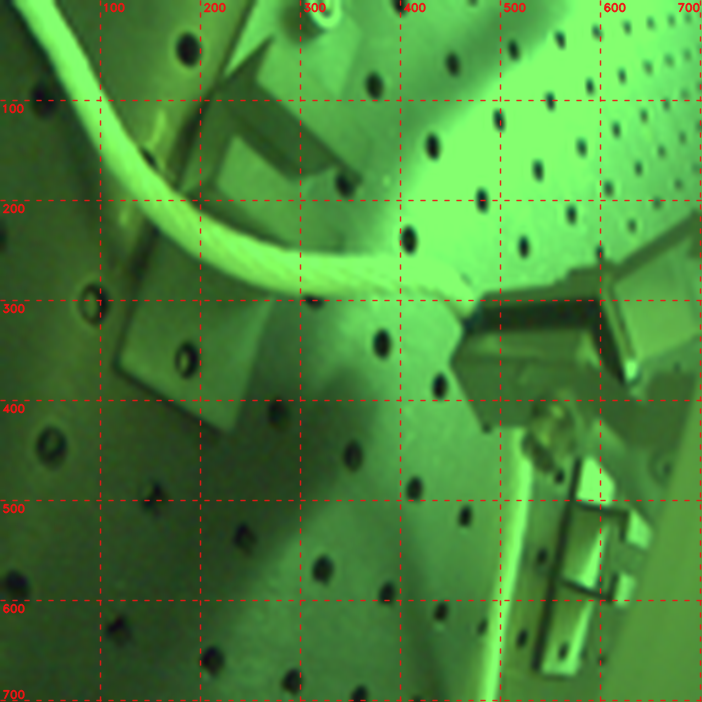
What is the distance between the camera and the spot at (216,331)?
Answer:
12.7cm, roughly.
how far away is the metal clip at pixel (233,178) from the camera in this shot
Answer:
Approximately 10.2cm.
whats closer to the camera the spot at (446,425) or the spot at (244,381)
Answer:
The closer one is the spot at (244,381).
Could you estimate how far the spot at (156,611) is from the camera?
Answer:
It's about 12.2cm away.
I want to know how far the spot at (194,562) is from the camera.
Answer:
It's roughly 12.8cm from the lens.
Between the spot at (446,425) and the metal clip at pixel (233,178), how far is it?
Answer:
9.8cm or so.
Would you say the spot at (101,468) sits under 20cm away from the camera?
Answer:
Yes
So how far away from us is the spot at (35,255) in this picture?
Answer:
10.5cm or so.
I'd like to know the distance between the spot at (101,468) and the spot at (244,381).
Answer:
roughly 3.6cm
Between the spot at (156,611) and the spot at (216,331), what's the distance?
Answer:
Approximately 5.1cm.
